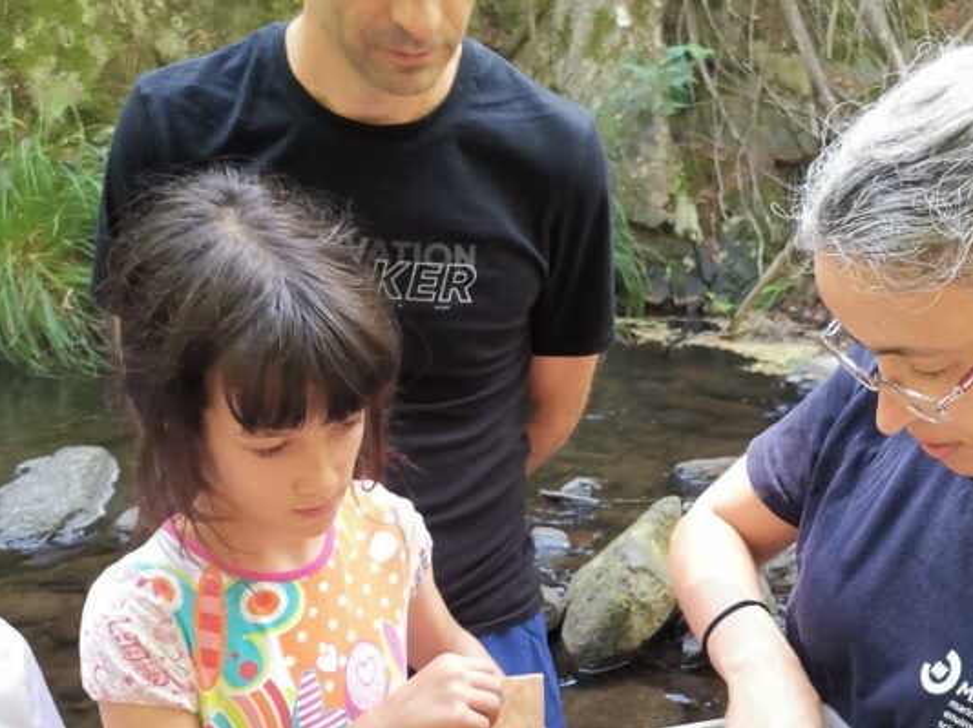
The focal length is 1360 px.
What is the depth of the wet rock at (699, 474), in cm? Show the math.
Edge pixels: (677, 491), (735, 456)
Physical size: about 20.2 cm
Size in the image = sqrt((735 - 677)^2 + (491 - 456)^2) = 68 px
Depth = focal length * physical size / size in the image = 1360 * 20.2 / 68 = 404.0 cm
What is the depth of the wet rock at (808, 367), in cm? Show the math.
Edge pixels: (785, 380), (837, 362)
Physical size: about 19.8 cm
Size in the image = sqrt((837 - 785)^2 + (380 - 362)^2) = 55 px
Depth = focal length * physical size / size in the image = 1360 * 19.8 / 55 = 489.6 cm
